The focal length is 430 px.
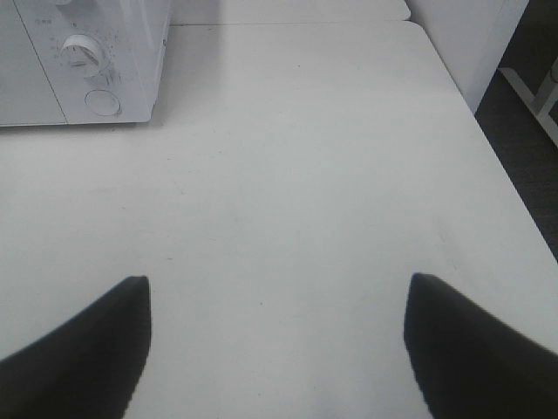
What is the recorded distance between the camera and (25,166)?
48.4 centimetres

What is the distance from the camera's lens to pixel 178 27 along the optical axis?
68.8 cm

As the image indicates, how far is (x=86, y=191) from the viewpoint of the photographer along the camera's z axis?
0.461m

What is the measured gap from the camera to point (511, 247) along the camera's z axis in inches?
16.70

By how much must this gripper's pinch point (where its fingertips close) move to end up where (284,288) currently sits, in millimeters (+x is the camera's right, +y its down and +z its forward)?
(6, 55, 269)

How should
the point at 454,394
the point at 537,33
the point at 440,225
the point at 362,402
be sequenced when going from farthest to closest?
1. the point at 537,33
2. the point at 440,225
3. the point at 362,402
4. the point at 454,394

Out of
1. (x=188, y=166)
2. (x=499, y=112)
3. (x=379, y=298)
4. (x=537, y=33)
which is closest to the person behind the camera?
(x=379, y=298)

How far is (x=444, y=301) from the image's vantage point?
0.100m

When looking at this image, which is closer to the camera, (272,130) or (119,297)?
(119,297)

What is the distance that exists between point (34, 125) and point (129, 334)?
485mm

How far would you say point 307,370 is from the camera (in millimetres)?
342

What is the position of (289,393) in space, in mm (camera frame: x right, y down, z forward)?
(8, 152, 331)

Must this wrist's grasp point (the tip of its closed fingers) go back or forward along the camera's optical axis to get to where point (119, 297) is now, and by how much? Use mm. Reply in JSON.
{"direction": "back", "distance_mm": 20}

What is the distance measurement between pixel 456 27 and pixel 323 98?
211 millimetres

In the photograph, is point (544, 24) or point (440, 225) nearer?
point (440, 225)

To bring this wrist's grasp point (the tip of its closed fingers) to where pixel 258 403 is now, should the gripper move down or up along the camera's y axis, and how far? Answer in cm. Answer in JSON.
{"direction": "down", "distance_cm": 12.6}

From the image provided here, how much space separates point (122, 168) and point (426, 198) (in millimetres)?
332

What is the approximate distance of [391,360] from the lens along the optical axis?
0.348m

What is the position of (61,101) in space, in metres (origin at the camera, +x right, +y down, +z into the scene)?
(-0.238, -0.099, 0.482)

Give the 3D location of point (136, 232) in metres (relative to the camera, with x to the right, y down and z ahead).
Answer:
(-0.139, 0.039, 0.427)

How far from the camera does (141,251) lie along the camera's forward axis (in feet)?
1.353

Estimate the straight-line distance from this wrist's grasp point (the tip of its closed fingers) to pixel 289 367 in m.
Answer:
0.248

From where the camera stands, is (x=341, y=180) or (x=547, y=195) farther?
(x=547, y=195)

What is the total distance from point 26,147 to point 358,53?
0.460 metres

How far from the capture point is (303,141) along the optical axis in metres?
0.519

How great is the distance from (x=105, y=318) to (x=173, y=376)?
0.277 meters

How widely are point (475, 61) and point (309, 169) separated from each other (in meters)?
0.269
